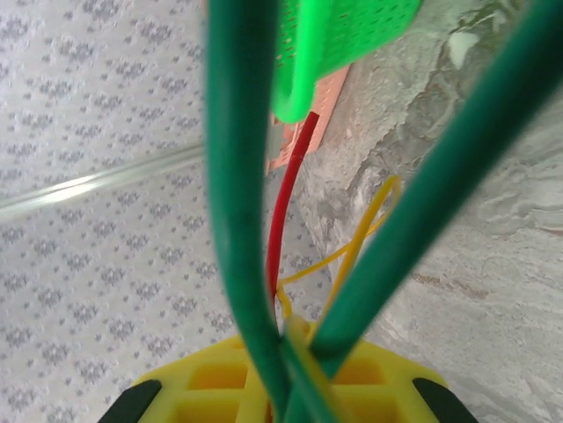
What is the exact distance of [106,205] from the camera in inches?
31.52

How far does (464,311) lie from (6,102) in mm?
740

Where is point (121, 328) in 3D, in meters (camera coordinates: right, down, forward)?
(-0.324, 0.234, 0.687)

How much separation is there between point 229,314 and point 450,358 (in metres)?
0.472

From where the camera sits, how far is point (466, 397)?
31.4 centimetres

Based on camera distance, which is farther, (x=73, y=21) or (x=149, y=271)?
(x=149, y=271)

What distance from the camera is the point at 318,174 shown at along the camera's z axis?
520 mm

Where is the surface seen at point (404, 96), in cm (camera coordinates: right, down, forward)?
(9.1, -8.7, 25.7)

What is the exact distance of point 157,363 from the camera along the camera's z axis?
25.98 inches

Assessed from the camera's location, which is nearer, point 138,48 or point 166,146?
point 138,48

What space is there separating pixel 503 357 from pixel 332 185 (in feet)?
0.928

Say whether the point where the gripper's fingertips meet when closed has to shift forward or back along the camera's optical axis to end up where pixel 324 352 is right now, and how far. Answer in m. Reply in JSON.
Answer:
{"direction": "back", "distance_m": 0.030}

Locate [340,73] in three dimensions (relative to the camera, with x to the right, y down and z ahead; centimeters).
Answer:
(5.4, -12.8, 31.8)

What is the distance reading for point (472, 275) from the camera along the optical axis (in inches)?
9.78

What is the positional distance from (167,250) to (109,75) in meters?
0.365

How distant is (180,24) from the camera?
0.574 metres

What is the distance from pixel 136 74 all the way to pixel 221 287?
0.445 m

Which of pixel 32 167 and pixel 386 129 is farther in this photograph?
pixel 32 167

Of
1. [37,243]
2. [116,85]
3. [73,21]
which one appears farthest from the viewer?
[37,243]

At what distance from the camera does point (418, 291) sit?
33.7cm

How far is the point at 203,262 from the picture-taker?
74.6 cm

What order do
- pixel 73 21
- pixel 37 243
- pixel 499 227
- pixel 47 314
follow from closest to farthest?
pixel 499 227
pixel 73 21
pixel 47 314
pixel 37 243

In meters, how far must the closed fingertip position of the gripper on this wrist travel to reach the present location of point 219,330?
0.640

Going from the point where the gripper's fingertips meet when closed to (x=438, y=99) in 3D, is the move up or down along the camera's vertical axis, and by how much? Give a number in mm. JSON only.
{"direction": "up", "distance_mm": 109}

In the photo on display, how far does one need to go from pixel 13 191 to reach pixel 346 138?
2.545ft

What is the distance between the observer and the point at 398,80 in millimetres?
257

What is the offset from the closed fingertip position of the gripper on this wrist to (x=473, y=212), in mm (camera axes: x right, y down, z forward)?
(125, -35, 133)
